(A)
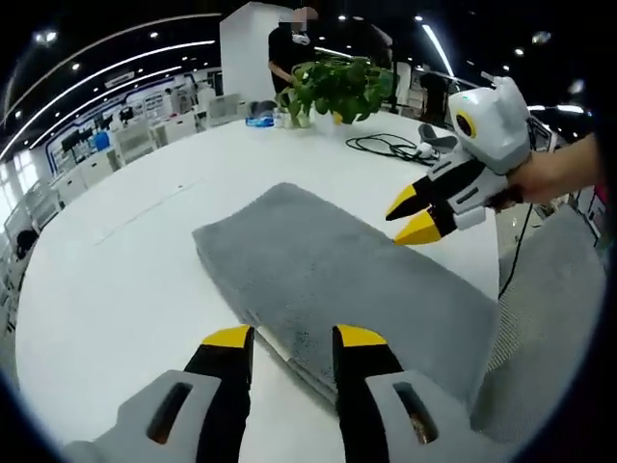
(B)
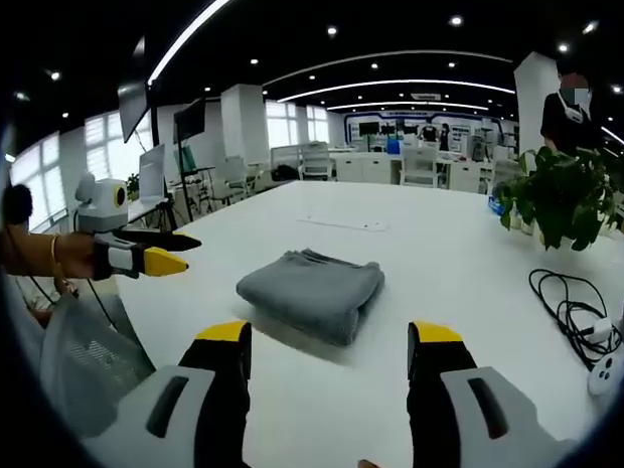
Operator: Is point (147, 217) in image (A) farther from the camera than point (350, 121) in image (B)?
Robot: No.
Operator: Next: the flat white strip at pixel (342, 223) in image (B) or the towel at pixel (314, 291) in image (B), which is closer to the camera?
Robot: The towel.
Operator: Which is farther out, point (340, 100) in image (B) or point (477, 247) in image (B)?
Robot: Point (340, 100) in image (B).
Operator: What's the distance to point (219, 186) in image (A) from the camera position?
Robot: 37.8 centimeters.
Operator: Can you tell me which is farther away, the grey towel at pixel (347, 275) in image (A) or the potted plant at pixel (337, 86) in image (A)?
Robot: The potted plant.
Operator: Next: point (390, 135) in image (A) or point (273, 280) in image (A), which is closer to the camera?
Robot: Point (273, 280) in image (A).
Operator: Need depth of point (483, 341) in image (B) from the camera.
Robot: 19.8 centimeters.
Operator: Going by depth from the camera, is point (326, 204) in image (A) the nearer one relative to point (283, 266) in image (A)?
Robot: No.
